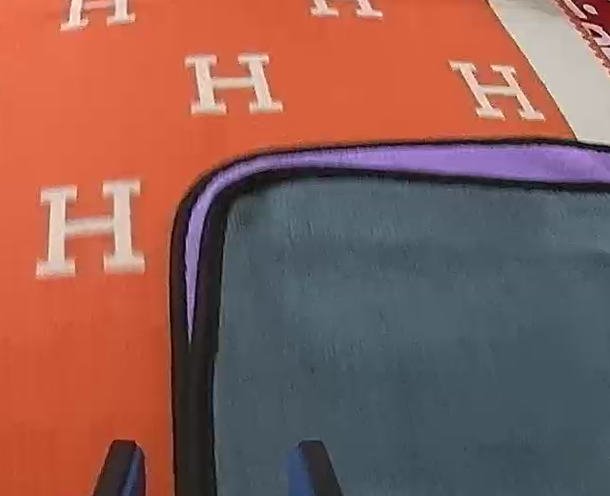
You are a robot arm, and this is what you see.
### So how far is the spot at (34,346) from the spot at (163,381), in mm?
roughly 52mm

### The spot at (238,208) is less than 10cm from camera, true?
no

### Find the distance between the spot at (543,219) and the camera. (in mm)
roughly 251mm

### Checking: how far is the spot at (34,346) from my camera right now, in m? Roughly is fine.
roughly 0.20m

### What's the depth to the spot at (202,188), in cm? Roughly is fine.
roughly 25cm

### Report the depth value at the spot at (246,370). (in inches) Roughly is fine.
roughly 8in

